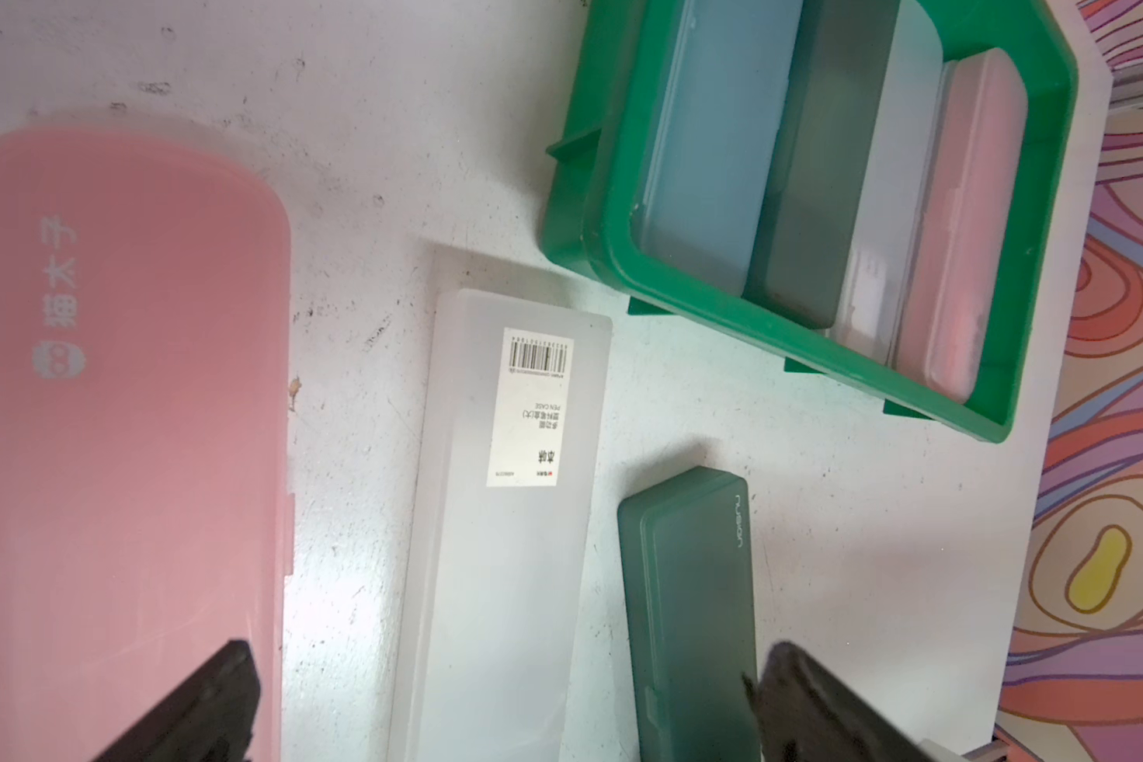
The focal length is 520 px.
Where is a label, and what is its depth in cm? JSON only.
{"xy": [536, 354], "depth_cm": 19.5}
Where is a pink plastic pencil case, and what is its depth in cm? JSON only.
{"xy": [127, 244], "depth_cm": 13.9}
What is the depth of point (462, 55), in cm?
19.7
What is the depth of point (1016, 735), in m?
0.593
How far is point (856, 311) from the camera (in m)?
0.310
